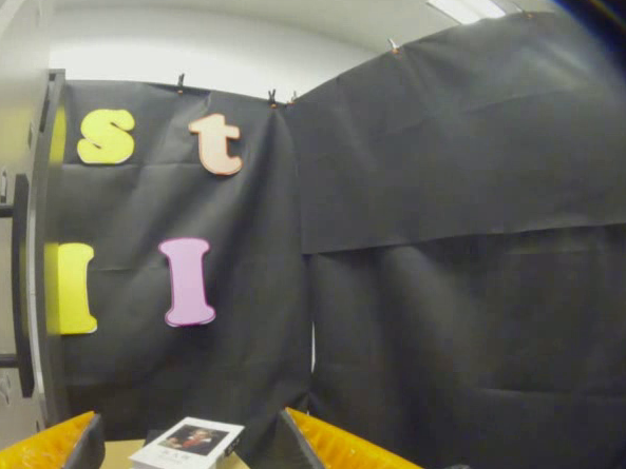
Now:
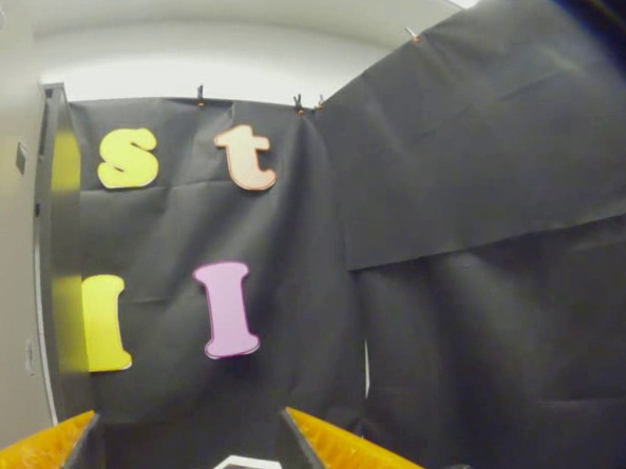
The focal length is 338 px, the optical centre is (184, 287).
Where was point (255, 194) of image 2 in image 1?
[222, 178]
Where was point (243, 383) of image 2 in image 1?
[199, 350]
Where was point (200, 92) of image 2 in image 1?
[180, 80]
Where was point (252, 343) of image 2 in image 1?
[209, 314]
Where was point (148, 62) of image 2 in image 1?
[135, 46]
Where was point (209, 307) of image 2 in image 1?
[171, 278]
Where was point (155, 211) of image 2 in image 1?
[127, 187]
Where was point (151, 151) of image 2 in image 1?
[128, 131]
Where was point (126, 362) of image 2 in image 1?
[92, 326]
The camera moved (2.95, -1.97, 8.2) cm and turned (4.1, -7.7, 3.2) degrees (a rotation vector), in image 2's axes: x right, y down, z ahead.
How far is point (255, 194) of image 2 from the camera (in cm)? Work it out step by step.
Match in image 1: (222, 178)
Lens distortion: too large to triangulate
Estimated depth: about 103.3 cm
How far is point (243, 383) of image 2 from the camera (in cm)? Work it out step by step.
Match in image 1: (199, 350)
Lens distortion: too large to triangulate
Estimated depth: about 96.3 cm
